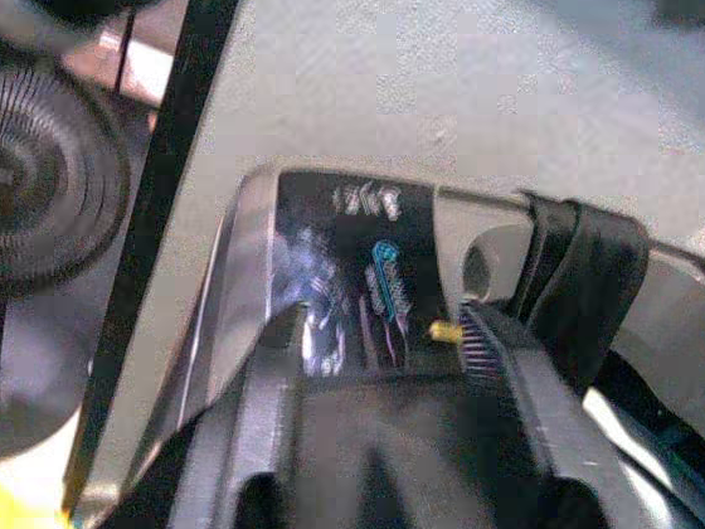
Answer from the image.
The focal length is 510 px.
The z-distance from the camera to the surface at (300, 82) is 42.8 cm.
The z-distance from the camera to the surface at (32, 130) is 59.1 cm.
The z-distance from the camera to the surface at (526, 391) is 8.0 cm.
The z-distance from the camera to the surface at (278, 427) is 7.1 cm.
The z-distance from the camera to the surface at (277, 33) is 40.5 cm.
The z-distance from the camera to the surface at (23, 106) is 58.1 cm.
